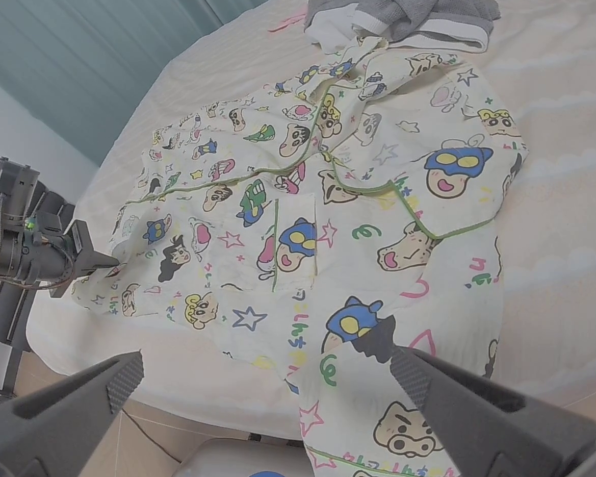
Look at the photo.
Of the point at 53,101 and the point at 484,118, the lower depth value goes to the point at 484,118.
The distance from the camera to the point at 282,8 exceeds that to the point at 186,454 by 0.141 meters.
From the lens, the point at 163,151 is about 0.483 meters away.
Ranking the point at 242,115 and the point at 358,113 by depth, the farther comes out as the point at 242,115.
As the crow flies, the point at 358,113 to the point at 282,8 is 0.811 meters.
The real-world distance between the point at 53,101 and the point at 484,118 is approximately 2.558 meters.
